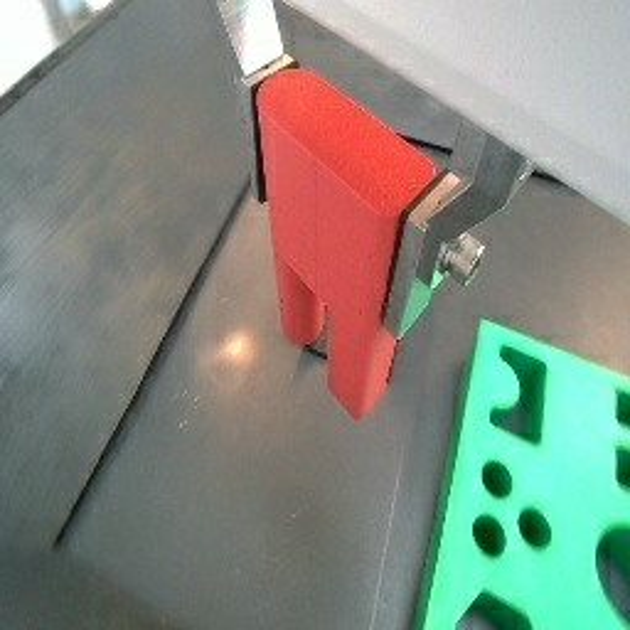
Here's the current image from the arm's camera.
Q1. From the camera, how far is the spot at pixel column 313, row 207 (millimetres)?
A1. 129

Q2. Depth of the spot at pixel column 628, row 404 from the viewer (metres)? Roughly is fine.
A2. 0.31

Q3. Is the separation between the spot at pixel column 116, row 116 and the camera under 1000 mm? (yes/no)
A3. Yes

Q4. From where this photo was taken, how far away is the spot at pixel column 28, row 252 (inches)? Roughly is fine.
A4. 13

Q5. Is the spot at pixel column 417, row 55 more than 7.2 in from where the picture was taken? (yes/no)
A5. No

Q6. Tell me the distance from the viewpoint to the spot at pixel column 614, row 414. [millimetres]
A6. 294

